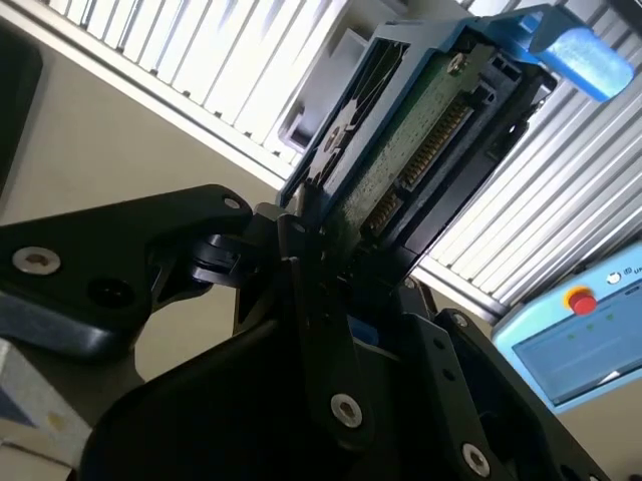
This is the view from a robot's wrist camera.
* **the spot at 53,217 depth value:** 76 millimeters.
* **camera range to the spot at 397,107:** 128 millimeters.
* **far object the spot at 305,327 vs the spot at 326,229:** The spot at 326,229.
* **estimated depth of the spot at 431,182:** 109 millimeters.
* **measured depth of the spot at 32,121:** 1318 millimeters.
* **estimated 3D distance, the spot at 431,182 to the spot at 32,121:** 1609 millimeters.
